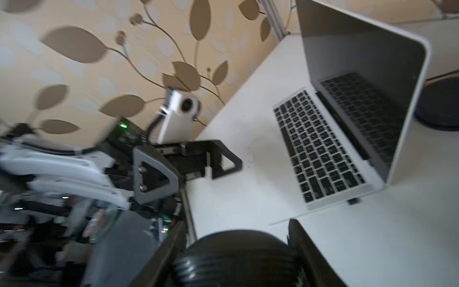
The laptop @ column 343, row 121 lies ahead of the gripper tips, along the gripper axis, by 8.8 inches.
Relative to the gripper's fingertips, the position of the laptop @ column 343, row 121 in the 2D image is higher.
